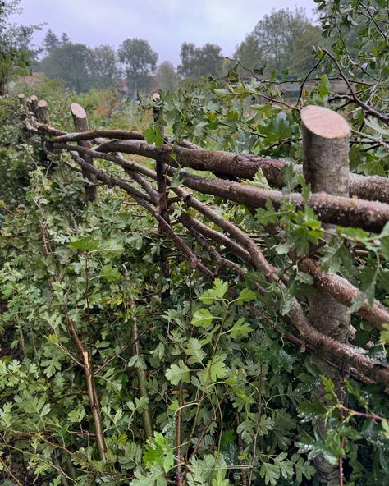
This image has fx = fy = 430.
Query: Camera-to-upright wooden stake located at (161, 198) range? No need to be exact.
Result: 1.6 metres
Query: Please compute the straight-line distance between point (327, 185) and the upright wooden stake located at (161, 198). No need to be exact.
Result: 0.6 metres
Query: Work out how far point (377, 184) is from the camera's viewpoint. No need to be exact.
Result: 1.4 metres
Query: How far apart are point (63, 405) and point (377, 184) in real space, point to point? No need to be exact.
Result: 1.3 metres
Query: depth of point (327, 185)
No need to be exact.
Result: 1.4 metres
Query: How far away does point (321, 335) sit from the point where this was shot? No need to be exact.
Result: 1.4 metres
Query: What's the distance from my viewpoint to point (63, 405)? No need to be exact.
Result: 1.6 metres
